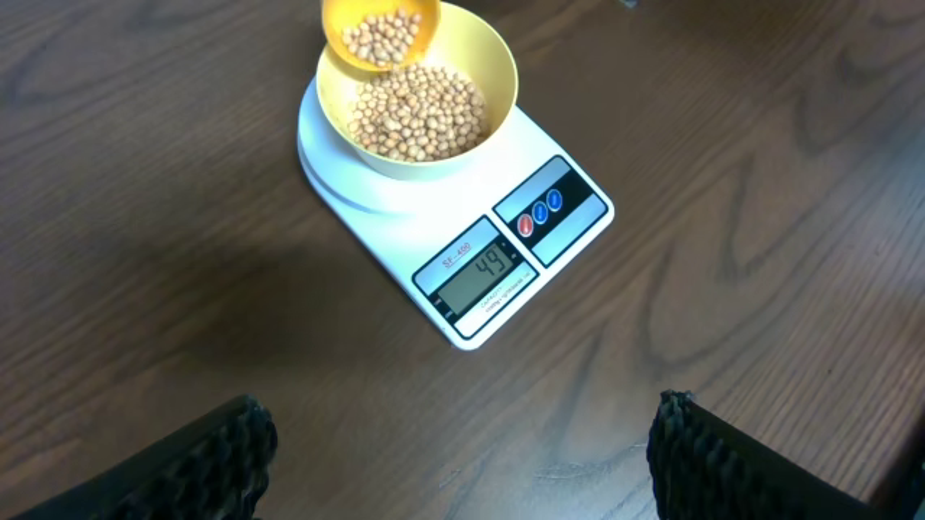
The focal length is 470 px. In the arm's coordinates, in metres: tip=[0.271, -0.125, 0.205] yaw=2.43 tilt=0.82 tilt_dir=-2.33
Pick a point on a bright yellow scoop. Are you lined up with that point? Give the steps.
Bright yellow scoop: pixel (379, 33)
Going straight down, the gripper lands at: (445, 434)
Offset right in the image ≈ -0.048 m
Offset up in the image ≈ 0.237 m
Image right, in the arm's axes = (cos(yaw), sin(yaw)) = (cos(2.43), sin(2.43)) = (-0.757, 0.653)
Image up, in the arm's axes = (-sin(yaw), cos(yaw)) = (-0.653, -0.757)
Move = offset right × image right + offset up × image up = -0.048 × (-0.757, 0.653) + 0.237 × (-0.653, -0.757) = (-0.118, -0.211) m
Target = tip + move = (0.271, -0.125) + (-0.118, -0.211) = (0.153, -0.336) m
Length of the move = √((-0.118)² + (-0.211)²) = 0.242 m
Lined up (within 0.02 m)? 0.242 ≥ 0.02, so no
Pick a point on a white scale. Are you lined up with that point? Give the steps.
White scale: pixel (538, 247)
Going straight down, the gripper lands at: (445, 434)
Offset right in the image ≈ 0.061 m
Offset up in the image ≈ 0.121 m
Image right, in the arm's axes = (cos(yaw), sin(yaw)) = (cos(2.43), sin(2.43)) = (-0.757, 0.653)
Image up, in the arm's axes = (-sin(yaw), cos(yaw)) = (-0.653, -0.757)
Move = offset right × image right + offset up × image up = 0.061 × (-0.757, 0.653) + 0.121 × (-0.653, -0.757) = (-0.125, -0.052) m
Target = tip + move = (0.271, -0.125) + (-0.125, -0.052) = (0.146, -0.177) m
Length of the move = √((-0.125)² + (-0.052)²) = 0.135 m
Lined up (within 0.02 m)? 0.135 ≥ 0.02, so no
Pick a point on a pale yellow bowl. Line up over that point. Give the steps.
Pale yellow bowl: pixel (484, 65)
Going straight down, the gripper lands at: (445, 434)
Offset right in the image ≈ 0.021 m
Offset up in the image ≈ 0.230 m
Image right, in the arm's axes = (cos(yaw), sin(yaw)) = (cos(2.43), sin(2.43)) = (-0.757, 0.653)
Image up, in the arm's axes = (-sin(yaw), cos(yaw)) = (-0.653, -0.757)
Move = offset right × image right + offset up × image up = 0.021 × (-0.757, 0.653) + 0.230 × (-0.653, -0.757) = (-0.166, -0.160) m
Target = tip + move = (0.271, -0.125) + (-0.166, -0.160) = (0.105, -0.285) m
Length of the move = √((-0.166)² + (-0.160)²) = 0.231 m
Lined up to begin with (within 0.02 m)? 0.231 ≥ 0.02, so no
